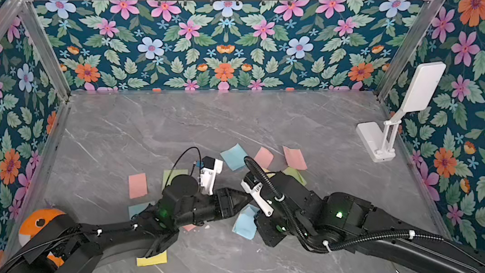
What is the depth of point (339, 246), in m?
0.505
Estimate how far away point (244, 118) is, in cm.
115.5
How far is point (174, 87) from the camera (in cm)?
125.5
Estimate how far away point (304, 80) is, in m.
1.230
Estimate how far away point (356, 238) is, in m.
0.486
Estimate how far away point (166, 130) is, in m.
1.121
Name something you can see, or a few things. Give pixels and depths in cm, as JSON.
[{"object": "white phone stand", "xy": [376, 139], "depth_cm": 106.2}]
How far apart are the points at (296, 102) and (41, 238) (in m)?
0.956
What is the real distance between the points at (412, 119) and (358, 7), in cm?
41.8
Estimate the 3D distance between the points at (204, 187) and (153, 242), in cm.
19.3
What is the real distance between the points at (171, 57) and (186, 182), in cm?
59.2
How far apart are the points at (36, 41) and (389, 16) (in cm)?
111.4
